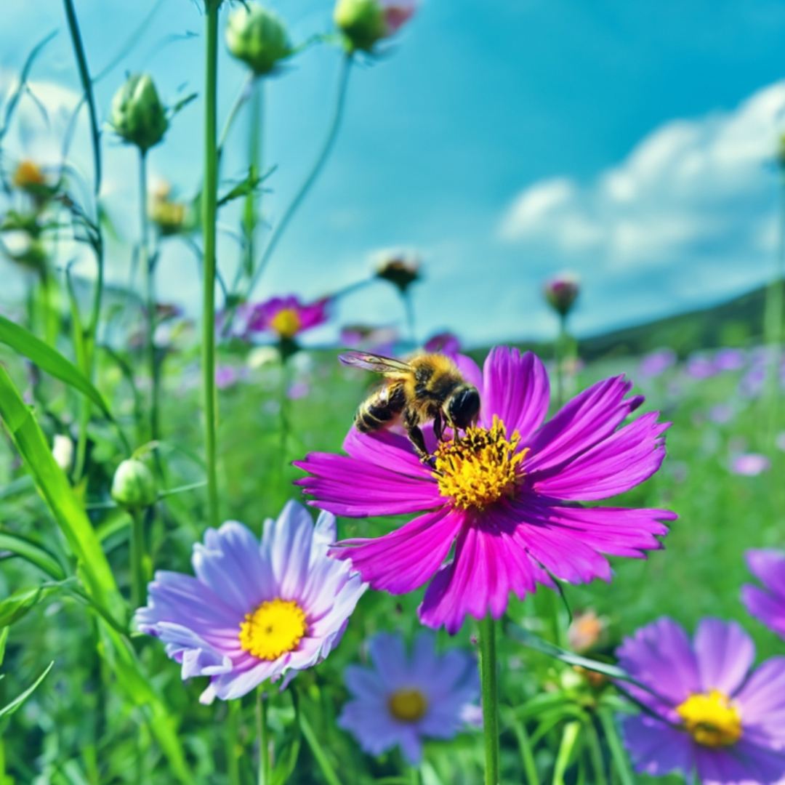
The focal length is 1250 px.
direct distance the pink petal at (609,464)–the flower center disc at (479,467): 1.4 centimeters
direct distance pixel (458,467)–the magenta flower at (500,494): 0.6 centimeters
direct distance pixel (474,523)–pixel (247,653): 2.8 centimeters
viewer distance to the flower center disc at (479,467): 13.5 centimeters
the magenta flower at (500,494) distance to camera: 13.5 centimeters
